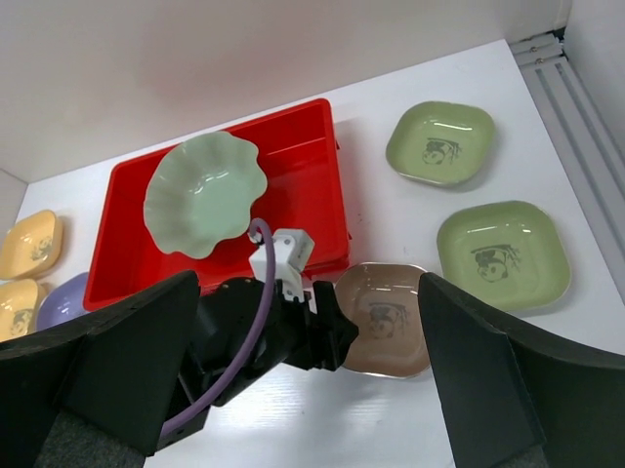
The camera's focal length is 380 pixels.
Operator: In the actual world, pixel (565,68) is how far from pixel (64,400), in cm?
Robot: It's about 76.0 centimetres.
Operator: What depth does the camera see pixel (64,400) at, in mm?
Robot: About 73 millimetres from the camera.
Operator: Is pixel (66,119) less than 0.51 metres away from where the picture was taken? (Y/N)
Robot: N
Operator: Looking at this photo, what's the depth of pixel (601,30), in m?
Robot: That's 0.547 metres.
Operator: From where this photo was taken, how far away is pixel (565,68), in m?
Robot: About 0.613 metres from the camera.
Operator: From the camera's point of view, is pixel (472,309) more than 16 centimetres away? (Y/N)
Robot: N
